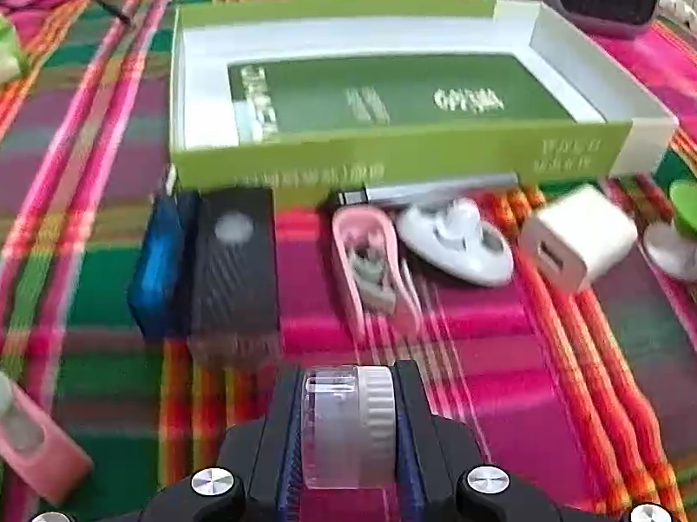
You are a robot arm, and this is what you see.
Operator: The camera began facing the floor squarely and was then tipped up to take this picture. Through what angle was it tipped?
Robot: 42°
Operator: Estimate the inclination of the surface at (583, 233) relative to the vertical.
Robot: 85°
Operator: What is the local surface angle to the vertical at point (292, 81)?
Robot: 90°
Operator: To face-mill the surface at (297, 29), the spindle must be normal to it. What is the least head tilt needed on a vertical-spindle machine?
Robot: 83°
